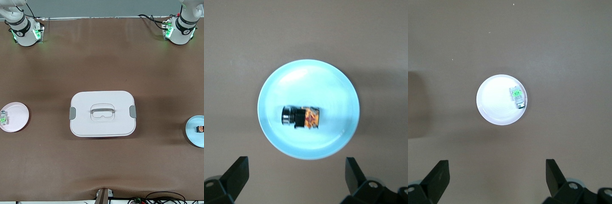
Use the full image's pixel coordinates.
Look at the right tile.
**Question:** How far would I have to move to get from the pink plate at (x=495, y=106) to the surface at (x=551, y=61) in a straight line in mm? A rough figure will do. Answer in JSON.
**Answer:** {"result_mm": 263}

**Question:** The surface at (x=532, y=186) to the surface at (x=487, y=7), how far in mm? A rough figure will do. Answer in JSON.
**Answer:** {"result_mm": 694}

**Question:** I want to know how far the surface at (x=483, y=21) is from the surface at (x=535, y=150). [mm] A rough figure will do. Answer in JSON.
**Answer:** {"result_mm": 511}

**Question:** dist the surface at (x=487, y=72) to the surface at (x=500, y=154) in mm? A rough figure will do. Answer in JSON.
**Answer:** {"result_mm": 316}

**Question:** Estimate how far from the lens the pink plate at (x=495, y=106) is. [mm] A rough figure will do. Answer in JSON.
**Answer:** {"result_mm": 610}

**Question:** How much distance separates the camera from the surface at (x=487, y=7) in mm? A rough figure will do. Answer in JSON.
**Answer:** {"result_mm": 581}

